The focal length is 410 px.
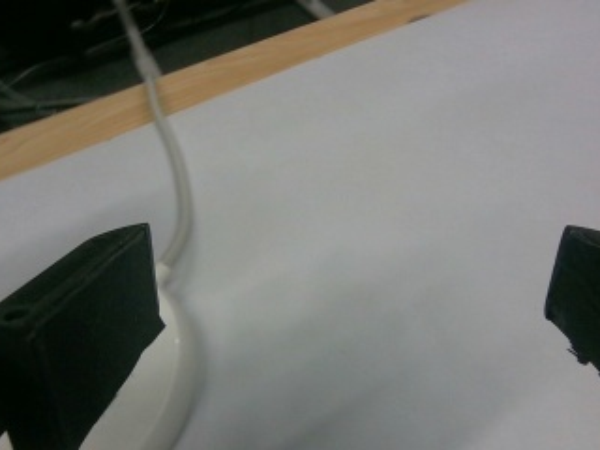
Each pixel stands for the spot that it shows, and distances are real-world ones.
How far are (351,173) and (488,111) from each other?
12.9cm

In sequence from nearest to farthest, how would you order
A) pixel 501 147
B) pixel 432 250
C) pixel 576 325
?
pixel 576 325, pixel 432 250, pixel 501 147

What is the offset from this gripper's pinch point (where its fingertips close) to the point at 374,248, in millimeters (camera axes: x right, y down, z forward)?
(32, 7, 136)

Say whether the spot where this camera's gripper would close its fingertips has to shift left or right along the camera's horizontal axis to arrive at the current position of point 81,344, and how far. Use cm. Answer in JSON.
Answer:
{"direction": "left", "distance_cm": 4.9}

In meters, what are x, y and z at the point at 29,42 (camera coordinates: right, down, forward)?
(-1.104, -0.747, 1.686)

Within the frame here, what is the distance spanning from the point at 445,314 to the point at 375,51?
271 mm

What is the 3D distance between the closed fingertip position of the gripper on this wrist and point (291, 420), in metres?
0.12

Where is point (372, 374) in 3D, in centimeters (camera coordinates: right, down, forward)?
(3.6, 7.5, 20.3)

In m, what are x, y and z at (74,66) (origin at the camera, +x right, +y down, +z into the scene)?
(-1.036, -0.729, 1.892)

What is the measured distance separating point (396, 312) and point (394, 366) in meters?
0.03

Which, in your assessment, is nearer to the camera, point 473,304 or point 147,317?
point 147,317

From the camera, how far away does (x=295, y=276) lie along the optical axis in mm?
242

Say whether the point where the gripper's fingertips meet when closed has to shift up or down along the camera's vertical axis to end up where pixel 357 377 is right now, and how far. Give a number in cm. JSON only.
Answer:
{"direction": "down", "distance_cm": 6.9}

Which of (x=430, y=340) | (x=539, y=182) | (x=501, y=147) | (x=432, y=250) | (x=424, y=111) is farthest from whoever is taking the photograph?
(x=424, y=111)

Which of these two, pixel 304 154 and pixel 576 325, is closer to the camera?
pixel 576 325

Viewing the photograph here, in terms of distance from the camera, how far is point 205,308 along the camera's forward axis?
0.23 m

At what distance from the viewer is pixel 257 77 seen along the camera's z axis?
0.39 m

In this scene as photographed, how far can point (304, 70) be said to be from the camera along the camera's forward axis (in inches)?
14.72

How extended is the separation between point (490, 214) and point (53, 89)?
2.03 metres

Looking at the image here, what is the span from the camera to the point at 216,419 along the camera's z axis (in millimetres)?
197

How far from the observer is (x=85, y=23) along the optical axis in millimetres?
1745

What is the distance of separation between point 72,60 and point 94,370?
7.363 feet

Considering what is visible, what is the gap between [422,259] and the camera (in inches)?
9.49

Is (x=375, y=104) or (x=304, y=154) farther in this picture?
(x=375, y=104)

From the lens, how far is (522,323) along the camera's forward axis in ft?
0.69

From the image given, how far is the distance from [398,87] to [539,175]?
0.14 metres

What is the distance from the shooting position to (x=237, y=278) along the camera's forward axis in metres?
0.24
